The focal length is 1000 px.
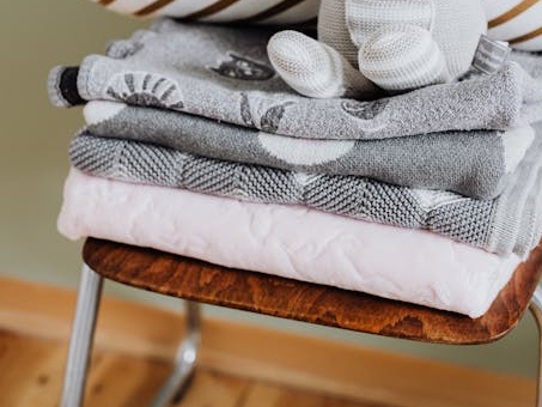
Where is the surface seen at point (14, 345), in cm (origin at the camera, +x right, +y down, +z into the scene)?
(-35, 20, 139)

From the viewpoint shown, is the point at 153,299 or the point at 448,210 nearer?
the point at 448,210

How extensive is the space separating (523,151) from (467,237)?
0.07 m

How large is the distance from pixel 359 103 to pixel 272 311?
16 centimetres

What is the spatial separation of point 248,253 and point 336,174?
9 centimetres

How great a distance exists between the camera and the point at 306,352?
129cm

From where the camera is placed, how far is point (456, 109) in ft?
2.13

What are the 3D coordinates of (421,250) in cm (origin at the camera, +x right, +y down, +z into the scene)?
(10, 3, 67)

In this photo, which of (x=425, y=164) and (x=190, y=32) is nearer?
(x=425, y=164)

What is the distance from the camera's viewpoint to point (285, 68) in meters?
0.70

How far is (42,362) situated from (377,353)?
17.8 inches

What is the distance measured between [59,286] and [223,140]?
74cm

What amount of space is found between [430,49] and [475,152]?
8cm

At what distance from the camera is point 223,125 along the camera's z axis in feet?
2.33

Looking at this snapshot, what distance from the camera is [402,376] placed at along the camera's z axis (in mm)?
1255

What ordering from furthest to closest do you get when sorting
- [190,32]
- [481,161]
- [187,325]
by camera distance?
[187,325]
[190,32]
[481,161]

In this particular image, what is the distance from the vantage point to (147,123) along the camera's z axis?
72 centimetres

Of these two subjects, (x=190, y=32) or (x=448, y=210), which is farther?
(x=190, y=32)

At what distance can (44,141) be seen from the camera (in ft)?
4.20

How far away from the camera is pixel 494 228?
0.65 m

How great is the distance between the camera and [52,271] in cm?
137

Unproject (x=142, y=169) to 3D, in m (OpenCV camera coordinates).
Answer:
(-0.09, -0.03, 0.74)

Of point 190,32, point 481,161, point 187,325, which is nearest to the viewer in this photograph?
point 481,161
